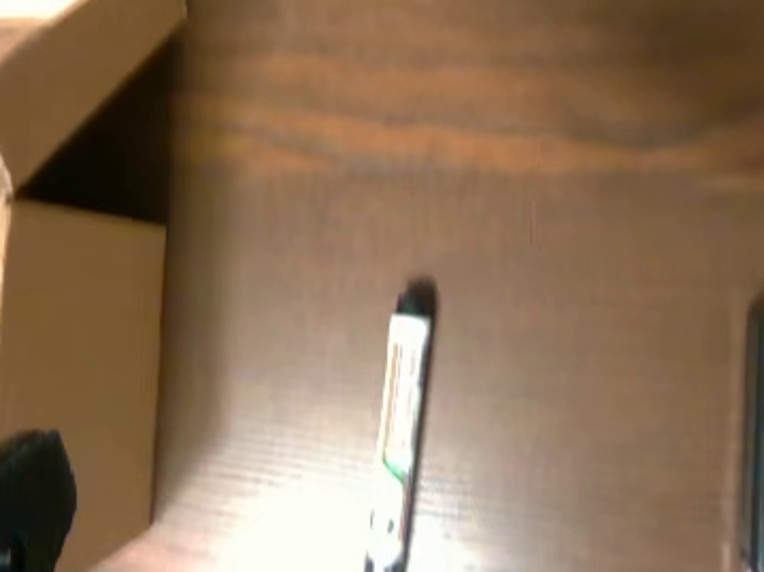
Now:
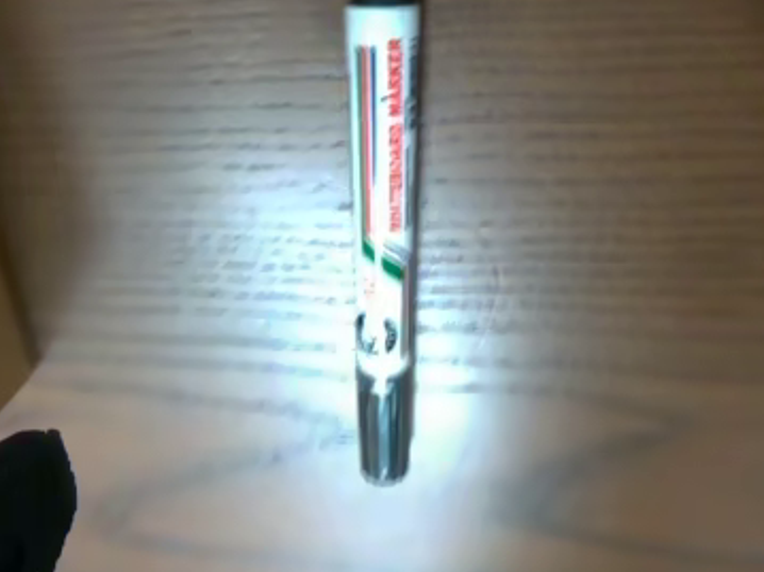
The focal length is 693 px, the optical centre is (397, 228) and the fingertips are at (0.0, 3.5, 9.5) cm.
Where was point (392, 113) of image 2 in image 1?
[409, 376]
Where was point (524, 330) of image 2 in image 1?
[482, 543]
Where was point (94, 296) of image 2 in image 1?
[204, 477]
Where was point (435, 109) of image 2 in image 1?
[436, 380]
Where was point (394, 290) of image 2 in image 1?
[397, 490]
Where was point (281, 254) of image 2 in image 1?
[330, 462]
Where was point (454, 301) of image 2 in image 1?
[437, 513]
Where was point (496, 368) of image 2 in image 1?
[463, 569]
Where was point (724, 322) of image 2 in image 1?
[621, 554]
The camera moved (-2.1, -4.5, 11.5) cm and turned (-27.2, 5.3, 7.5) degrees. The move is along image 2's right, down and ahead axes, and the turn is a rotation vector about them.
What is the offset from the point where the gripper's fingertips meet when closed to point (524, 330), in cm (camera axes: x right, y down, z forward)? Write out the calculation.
Match in image 1: (482, 543)
Lens distortion: small
Without the rotation = (482, 543) rotated by (27.2, -5.3, -7.5) degrees = (428, 186)
Parallax in y = 186 − 330 = -144 px
Pixels from centre = 186 − 228 = -42 px
Depth = (focal length × move down − pixels from centre × move ahead) / parallax = (693 × (-4.5) − (-42) × 11.5) / (-144) = (-3118.5 − (-483)) / (-144) = -2635.5 / (-144) = 18.3 cm
Right of the camera = (x − centre x) × depth / focal length = (524 − 397) × 18.3 / 693 = 3.4 cm
Down from the camera = (y − centre y) × depth / focal length = (330 − 228) × 18.3 / 693 = 2.7 cm
Offset = (right, down, depth) − fingertips = (3.4, 2.7, 18.3) − (0.0, 3.5, 9.5) = (3.4, -0.8, 8.8) cm
Would the fingertips close on that exact spot? no
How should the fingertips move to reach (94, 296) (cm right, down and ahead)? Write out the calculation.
Match in image 1: (204, 477)
Lens distortion: small
Without the rotation = (204, 477) rotated by (27.2, -5.3, -7.5) degrees = (158, 167)
Parallax in y = 167 − 296 = -129 px
Pixels from centre = 167 − 228 = -61 px
Depth = (focal length × move down − pixels from centre × move ahead) / parallax = (693 × (-4.5) − (-61) × 11.5) / (-129) = (-3118.5 − (-701.5)) / (-129) = -2417 / (-129) = 18.7 cm
Right of the camera = (x − centre x) × depth / focal length = (94 − 397) × 18.7 / 693 = -8.2 cm
Down from the camera = (y − centre y) × depth / focal length = (296 − 228) × 18.7 / 693 = 1.8 cm
Offset = (right, down, depth) − fingertips = (-8.2, 1.8, 18.7) − (0.0, 3.5, 9.5) = (-8.2, -1.7, 9.2) cm
Would the fingertips close on that exact spot? no
